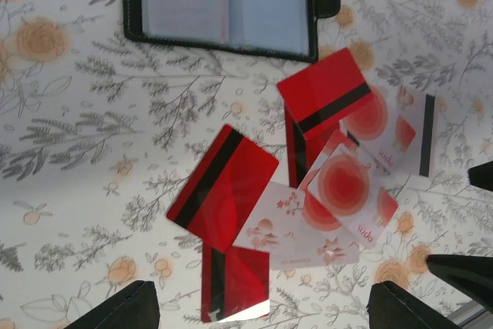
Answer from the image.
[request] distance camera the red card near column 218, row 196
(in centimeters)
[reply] 24.8 centimeters
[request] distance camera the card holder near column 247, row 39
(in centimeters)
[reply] 25.2 centimeters
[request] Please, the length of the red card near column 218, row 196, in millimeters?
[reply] 84 millimeters
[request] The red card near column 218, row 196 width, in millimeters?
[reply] 53 millimeters
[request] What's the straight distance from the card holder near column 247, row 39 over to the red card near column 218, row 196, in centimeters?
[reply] 12.3 centimeters
